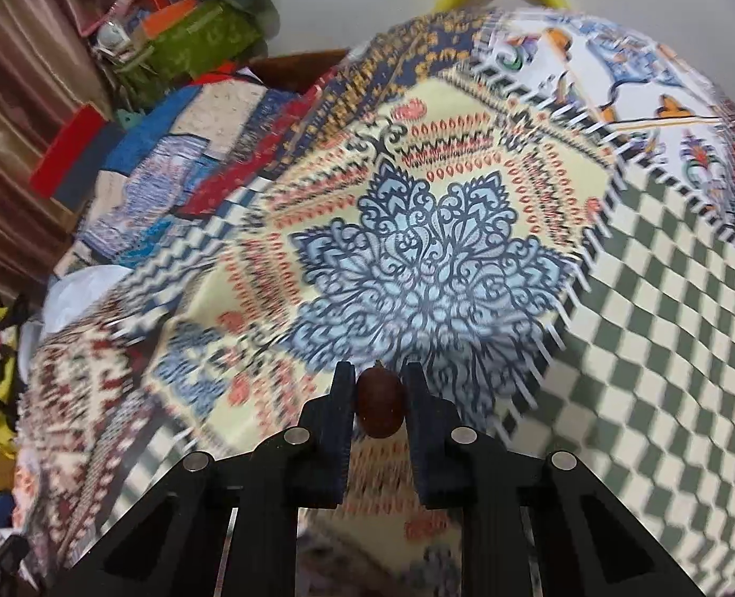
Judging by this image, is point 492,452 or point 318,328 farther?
point 318,328

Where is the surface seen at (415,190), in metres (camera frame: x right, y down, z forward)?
(0.023, -0.052, 0.151)

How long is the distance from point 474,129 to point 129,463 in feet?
0.855

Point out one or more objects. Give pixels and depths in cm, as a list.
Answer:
- small dark red fruit [379, 403]: 11.2 cm

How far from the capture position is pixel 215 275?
14.5 cm

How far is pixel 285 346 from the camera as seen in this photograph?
0.500 feet

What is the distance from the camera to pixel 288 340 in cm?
15.4

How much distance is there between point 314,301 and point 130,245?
1.660 feet

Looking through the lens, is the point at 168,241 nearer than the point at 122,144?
Yes

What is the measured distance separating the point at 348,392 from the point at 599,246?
0.425 feet

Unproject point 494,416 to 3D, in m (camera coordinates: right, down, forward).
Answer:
(0.050, 0.047, 0.118)

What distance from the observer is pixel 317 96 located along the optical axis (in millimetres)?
259

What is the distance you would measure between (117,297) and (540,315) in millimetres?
329

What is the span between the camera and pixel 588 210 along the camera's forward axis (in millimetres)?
130

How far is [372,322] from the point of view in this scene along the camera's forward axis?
0.146 meters

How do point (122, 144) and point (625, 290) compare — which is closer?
point (625, 290)

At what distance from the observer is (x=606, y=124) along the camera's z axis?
0.412ft

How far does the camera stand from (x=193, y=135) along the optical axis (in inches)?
21.57
